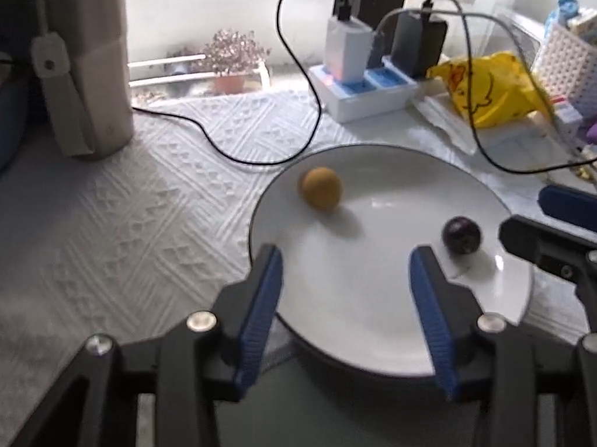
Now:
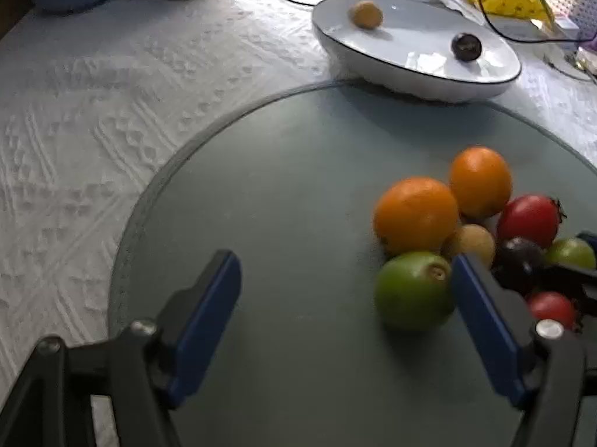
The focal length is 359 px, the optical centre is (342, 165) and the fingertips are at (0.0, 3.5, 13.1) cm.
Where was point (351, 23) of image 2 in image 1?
[304, 204]
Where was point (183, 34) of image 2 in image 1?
[96, 251]
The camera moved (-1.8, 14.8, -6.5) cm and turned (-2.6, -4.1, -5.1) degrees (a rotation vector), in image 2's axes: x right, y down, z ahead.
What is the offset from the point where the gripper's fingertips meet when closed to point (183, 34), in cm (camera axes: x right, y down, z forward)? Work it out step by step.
In image 1: (96, 251)
Lens distortion: too large to triangulate
Depth by eye ≈ 27.4 cm
Right of the camera ≈ -13.8 cm
Down from the camera ≈ -11.4 cm
From the fingertips = (right, down, depth) - fingertips = (-13.8, -11.4, 27.4) - (0.0, 3.5, 13.1) = (-13.8, -14.9, 14.3) cm
If I closed now, would that point be between the fingertips? no
